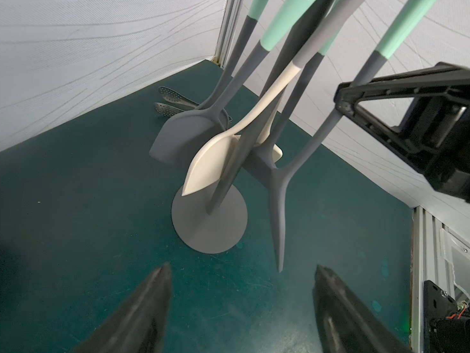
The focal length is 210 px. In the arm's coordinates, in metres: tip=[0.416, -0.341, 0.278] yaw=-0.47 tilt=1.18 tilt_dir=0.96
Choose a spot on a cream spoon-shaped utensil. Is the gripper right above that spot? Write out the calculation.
Cream spoon-shaped utensil: at (215, 162)
Spot straight below the gripper: (181, 325)
Offset right in the picture ≈ 0.003 m
Offset up in the picture ≈ 0.145 m
Picture right, in the arm's axes = (cos(yaw), sin(yaw)) = (cos(-0.47), sin(-0.47)) = (0.892, -0.453)
Picture up, in the arm's axes = (-sin(yaw), cos(yaw)) = (0.453, 0.892)
Move = offset right × picture right + offset up × picture up = 0.003 × (0.892, -0.453) + 0.145 × (0.453, 0.892) = (0.068, 0.128) m
Goal = tip + move = (0.416, -0.341) + (0.068, 0.128) = (0.484, -0.213) m
Distance to move = √(0.068² + 0.128²) = 0.145 m
Lined up (within 0.02 m)? 0.145 ≥ 0.02, so no
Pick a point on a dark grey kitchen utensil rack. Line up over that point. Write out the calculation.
Dark grey kitchen utensil rack: at (210, 228)
Spot straight below the gripper: (181, 325)
Offset right in the picture ≈ 0.028 m
Offset up in the picture ≈ 0.128 m
Picture right, in the arm's axes = (cos(yaw), sin(yaw)) = (cos(-0.47), sin(-0.47)) = (0.892, -0.453)
Picture up, in the arm's axes = (-sin(yaw), cos(yaw)) = (0.453, 0.892)
Move = offset right × picture right + offset up × picture up = 0.028 × (0.892, -0.453) + 0.128 × (0.453, 0.892) = (0.083, 0.101) m
Goal = tip + move = (0.416, -0.341) + (0.083, 0.101) = (0.499, -0.240) m
Distance to move = √(0.083² + 0.101²) = 0.131 m
Lined up to begin with (within 0.02 m)? 0.131 ≥ 0.02, so no
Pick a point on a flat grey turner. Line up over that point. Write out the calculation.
Flat grey turner: at (180, 135)
Spot straight below the gripper: (181, 325)
Offset right in the picture ≈ -0.046 m
Offset up in the picture ≈ 0.165 m
Picture right, in the arm's axes = (cos(yaw), sin(yaw)) = (cos(-0.47), sin(-0.47)) = (0.892, -0.453)
Picture up, in the arm's axes = (-sin(yaw), cos(yaw)) = (0.453, 0.892)
Move = offset right × picture right + offset up × picture up = -0.046 × (0.892, -0.453) + 0.165 × (0.453, 0.892) = (0.034, 0.168) m
Goal = tip + move = (0.416, -0.341) + (0.034, 0.168) = (0.450, -0.173) m
Distance to move = √(0.034² + 0.168²) = 0.171 m
Lined up to begin with (within 0.02 m)? 0.171 ≥ 0.02, so no
